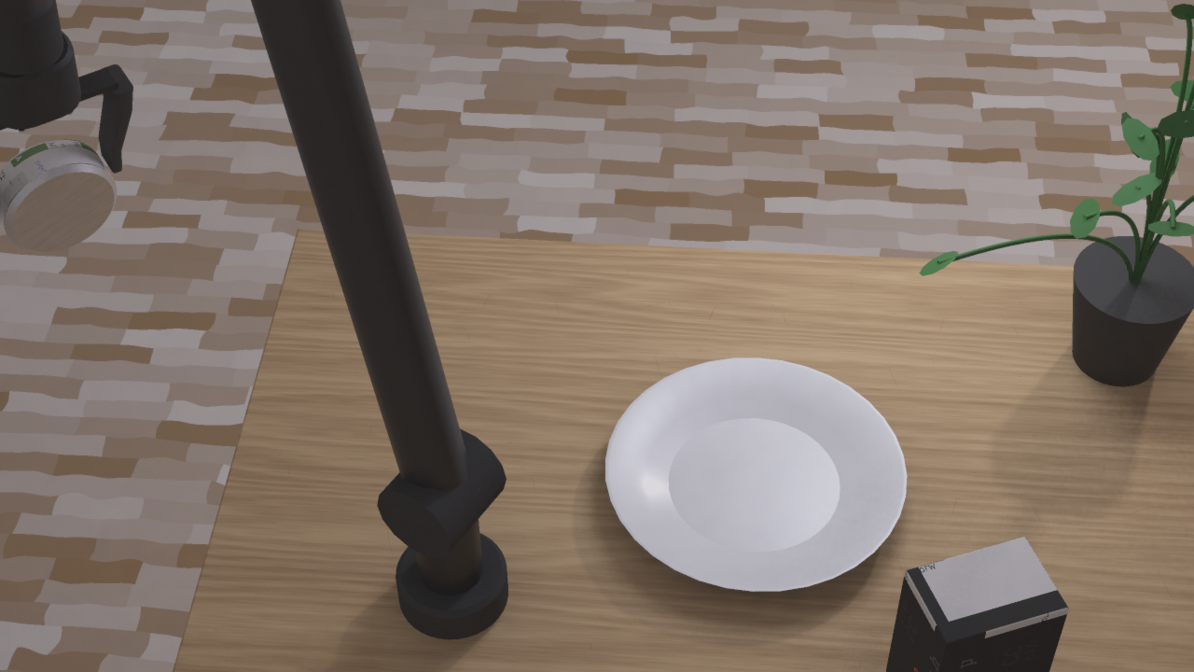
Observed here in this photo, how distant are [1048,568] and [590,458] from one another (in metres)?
0.364

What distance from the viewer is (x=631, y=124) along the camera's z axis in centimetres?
275.2

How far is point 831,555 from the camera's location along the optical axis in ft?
4.472

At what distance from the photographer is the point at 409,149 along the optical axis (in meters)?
2.716

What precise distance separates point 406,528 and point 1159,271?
0.648 metres

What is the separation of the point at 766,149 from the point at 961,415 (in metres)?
1.280

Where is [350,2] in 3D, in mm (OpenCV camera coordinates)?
(-405, -548, 2973)

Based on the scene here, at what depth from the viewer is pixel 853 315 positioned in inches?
61.26

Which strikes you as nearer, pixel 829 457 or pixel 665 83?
pixel 829 457

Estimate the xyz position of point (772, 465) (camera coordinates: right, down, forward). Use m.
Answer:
(0.140, 0.103, 1.437)

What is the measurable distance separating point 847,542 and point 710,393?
0.181 metres

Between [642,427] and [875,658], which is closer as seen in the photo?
[875,658]

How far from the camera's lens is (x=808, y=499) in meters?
1.413

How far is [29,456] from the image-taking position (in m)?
2.310

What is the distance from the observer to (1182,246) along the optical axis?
2.556m

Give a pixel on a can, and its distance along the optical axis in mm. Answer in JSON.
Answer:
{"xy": [54, 195], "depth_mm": 1283}

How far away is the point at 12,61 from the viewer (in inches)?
45.93

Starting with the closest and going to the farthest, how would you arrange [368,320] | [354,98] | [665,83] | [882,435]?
1. [354,98]
2. [368,320]
3. [882,435]
4. [665,83]
